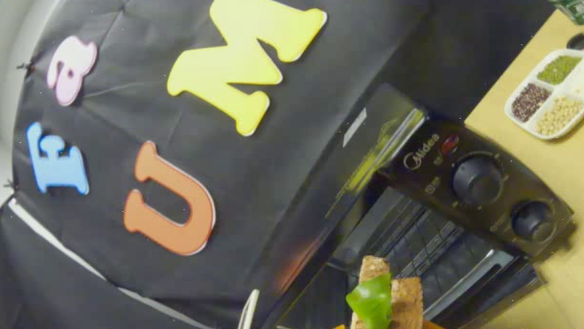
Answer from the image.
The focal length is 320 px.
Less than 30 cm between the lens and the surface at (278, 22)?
No

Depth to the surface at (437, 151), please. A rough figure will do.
18 cm

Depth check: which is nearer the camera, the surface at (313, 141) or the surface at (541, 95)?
The surface at (541, 95)

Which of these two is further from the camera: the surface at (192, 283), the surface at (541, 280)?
The surface at (192, 283)

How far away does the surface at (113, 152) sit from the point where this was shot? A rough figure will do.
84 cm

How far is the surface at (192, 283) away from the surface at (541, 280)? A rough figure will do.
106 cm

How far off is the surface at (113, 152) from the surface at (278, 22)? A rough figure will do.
63 cm

